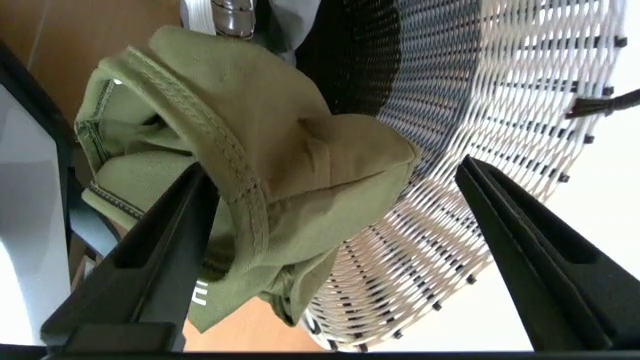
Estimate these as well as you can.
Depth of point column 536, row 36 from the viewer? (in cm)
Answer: 30.7 centimeters.
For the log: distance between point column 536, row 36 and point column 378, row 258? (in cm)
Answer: 28.0 centimeters.
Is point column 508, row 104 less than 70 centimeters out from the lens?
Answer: Yep.
